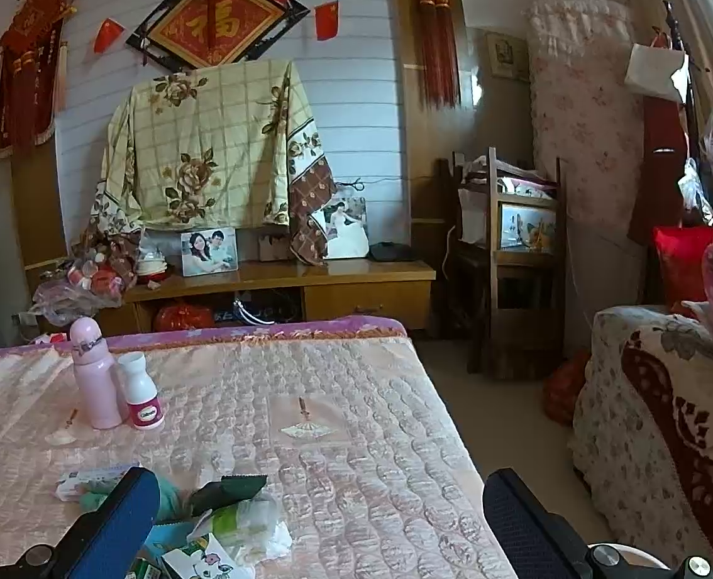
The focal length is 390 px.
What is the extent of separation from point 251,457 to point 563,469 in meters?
0.98

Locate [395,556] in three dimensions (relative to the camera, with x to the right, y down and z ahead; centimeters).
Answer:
(4.1, 23.4, 28.5)

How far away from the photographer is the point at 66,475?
0.33m

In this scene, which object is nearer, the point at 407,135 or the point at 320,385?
the point at 320,385

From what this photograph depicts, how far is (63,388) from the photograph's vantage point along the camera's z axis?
0.57m

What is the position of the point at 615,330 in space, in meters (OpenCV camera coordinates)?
(0.622, 0.064, 0.775)

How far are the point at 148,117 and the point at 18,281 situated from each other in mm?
1211

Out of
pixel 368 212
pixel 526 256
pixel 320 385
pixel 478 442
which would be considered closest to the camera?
pixel 320 385

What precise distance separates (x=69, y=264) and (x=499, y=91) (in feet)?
7.46

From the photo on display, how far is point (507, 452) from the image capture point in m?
1.07

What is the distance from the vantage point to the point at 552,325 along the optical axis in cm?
145.7

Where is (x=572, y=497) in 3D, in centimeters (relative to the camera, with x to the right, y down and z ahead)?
(62.2, 53.5, 84.2)

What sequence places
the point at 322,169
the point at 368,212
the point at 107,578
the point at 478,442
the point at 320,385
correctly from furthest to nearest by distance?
the point at 368,212, the point at 322,169, the point at 478,442, the point at 320,385, the point at 107,578

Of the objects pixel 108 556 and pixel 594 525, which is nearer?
pixel 108 556

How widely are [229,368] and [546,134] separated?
5.387 ft

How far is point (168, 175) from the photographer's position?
5.064 feet

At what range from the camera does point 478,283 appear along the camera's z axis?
1.50m

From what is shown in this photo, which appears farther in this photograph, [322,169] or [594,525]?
[322,169]

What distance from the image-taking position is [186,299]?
156.7cm

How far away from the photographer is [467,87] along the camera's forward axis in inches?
68.01

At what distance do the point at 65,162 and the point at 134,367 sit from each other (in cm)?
175.1

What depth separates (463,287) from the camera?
172.1 centimetres

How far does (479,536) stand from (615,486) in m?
0.69
